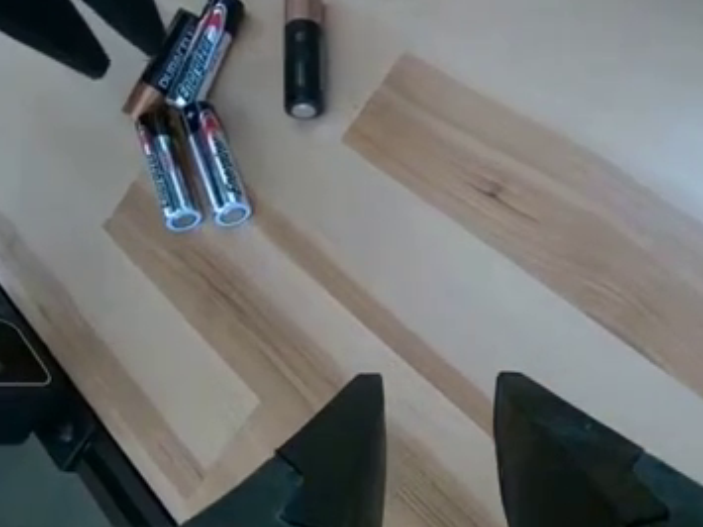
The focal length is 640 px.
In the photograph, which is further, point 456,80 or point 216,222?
point 216,222

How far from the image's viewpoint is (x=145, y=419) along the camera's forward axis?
0.24 meters

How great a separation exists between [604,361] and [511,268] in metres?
0.04

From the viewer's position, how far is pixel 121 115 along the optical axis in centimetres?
28.6

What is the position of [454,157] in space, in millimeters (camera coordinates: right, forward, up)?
(33, 209, 34)

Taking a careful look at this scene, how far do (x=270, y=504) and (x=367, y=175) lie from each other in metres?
0.17

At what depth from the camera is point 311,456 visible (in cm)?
7.4

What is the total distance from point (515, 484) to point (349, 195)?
14.9 cm

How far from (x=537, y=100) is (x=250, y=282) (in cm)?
11.5

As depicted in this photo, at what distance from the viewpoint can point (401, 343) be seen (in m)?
0.20

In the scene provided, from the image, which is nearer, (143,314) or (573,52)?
(573,52)

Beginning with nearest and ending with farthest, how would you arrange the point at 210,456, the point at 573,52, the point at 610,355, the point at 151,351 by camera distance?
1. the point at 610,355
2. the point at 573,52
3. the point at 210,456
4. the point at 151,351

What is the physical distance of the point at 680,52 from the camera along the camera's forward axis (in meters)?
0.18

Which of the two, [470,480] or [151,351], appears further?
[151,351]

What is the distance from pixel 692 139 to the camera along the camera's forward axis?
0.18 m

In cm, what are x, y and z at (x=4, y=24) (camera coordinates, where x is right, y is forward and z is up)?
(-13.0, 24.9, 8.9)

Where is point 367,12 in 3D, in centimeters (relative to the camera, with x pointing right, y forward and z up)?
(0.6, 23.8, 9.1)

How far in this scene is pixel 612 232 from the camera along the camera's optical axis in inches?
7.11

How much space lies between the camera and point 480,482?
0.18m

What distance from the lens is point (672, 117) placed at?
181mm

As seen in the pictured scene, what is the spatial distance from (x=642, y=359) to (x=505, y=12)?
0.12 metres

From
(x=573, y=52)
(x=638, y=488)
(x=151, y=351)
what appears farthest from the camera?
(x=151, y=351)

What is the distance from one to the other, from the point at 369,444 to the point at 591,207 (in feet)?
0.43
